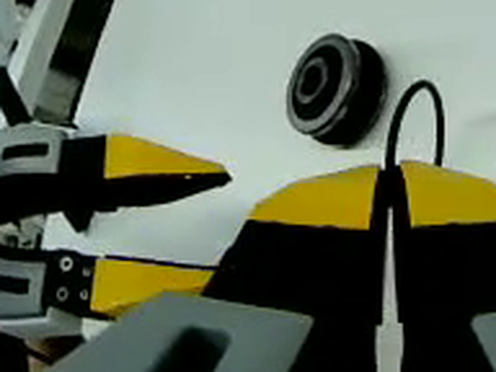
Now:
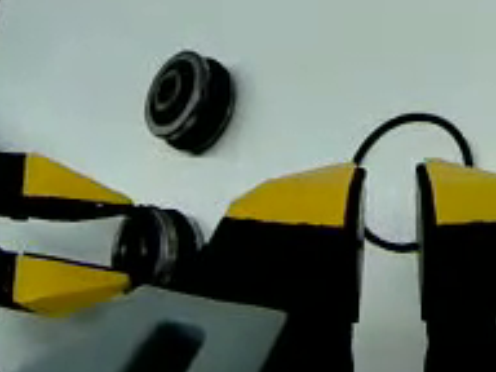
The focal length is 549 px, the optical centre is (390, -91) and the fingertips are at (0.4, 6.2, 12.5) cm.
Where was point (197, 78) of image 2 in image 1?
[346, 65]
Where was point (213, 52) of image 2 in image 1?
[359, 35]
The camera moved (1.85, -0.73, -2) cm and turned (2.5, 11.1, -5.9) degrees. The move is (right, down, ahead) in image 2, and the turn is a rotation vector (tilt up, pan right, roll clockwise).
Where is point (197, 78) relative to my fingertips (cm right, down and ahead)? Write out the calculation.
In image 1: (346, 65)
Lens distortion: too large to triangulate
Depth ≈ 20.5 cm
Right of the camera ≈ -7.8 cm
Down from the camera ≈ 6.9 cm
Offset = (right, down, depth) - fingertips = (-7.8, 6.9, 20.5) - (0.4, 6.2, 12.5) = (-8.2, 0.7, 8.0) cm
Is that point where the fingertips would close? no
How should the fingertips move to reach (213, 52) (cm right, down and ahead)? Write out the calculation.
In image 1: (359, 35)
Lens distortion: too large to triangulate
Depth ≈ 24.1 cm
Right of the camera ≈ -8.3 cm
Down from the camera ≈ 6.7 cm
Offset = (right, down, depth) - fingertips = (-8.3, 6.7, 24.1) - (0.4, 6.2, 12.5) = (-8.7, 0.5, 11.6) cm
Is that point where the fingertips would close? no
